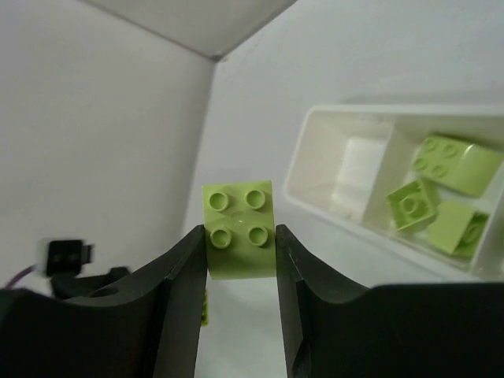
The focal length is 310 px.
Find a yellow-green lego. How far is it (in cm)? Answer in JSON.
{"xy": [462, 165], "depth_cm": 20.9}
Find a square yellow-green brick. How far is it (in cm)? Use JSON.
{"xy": [237, 209], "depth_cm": 13.7}
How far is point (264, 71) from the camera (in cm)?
53.6
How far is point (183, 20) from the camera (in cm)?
66.1
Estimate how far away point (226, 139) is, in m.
0.619
